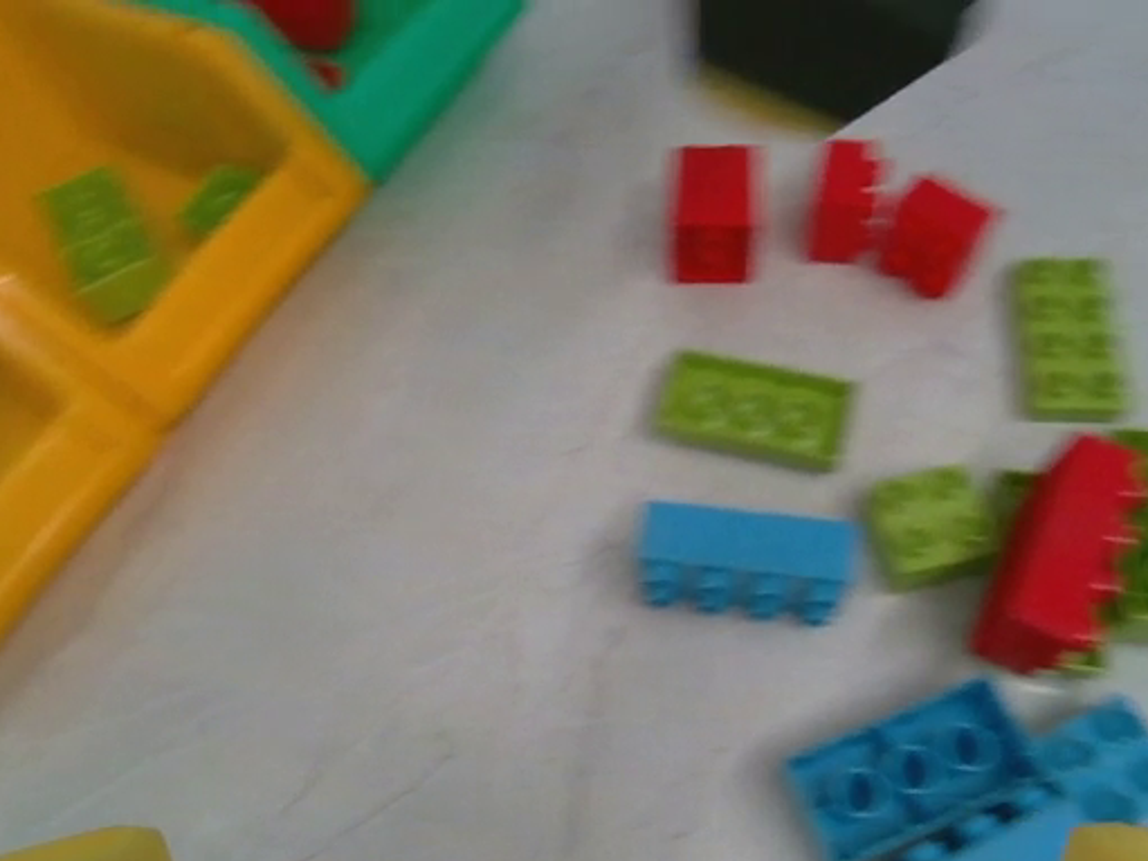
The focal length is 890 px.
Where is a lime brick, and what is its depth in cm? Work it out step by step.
Location: (738, 405)
Opposite edges: (662, 390), (845, 429)
Span in the image = sqrt((845 - 662)**2 + (429 - 390)**2) = 187 px
Physical span ~ 6.4 cm
Depth = focal length * physical span / span in the image = 890 * 6.4 / 187 = 30.5 cm
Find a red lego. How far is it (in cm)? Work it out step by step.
Location: (713, 219)
Opposite edges: (711, 283), (716, 146)
Span in the image = sqrt((716 - 711)**2 + (283 - 146)**2) = 137 px
Physical span ~ 4.9 cm
Depth = focal length * physical span / span in the image = 890 * 4.9 / 137 = 31.8 cm
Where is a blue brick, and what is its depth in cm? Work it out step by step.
Location: (713, 556)
Opposite edges: (640, 552), (856, 575)
Span in the image = sqrt((856 - 640)**2 + (575 - 552)**2) = 217 px
Physical span ~ 6.2 cm
Depth = focal length * physical span / span in the image = 890 * 6.2 / 217 = 25.4 cm
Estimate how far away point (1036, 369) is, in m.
0.299
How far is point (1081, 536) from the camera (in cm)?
23.5
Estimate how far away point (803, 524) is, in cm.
25.9
